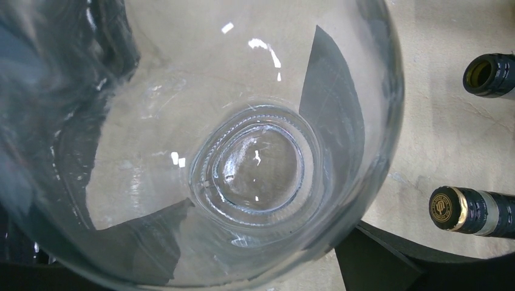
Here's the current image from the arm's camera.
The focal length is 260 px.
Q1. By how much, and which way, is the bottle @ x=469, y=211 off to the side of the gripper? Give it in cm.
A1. Right: 12.6 centimetres.

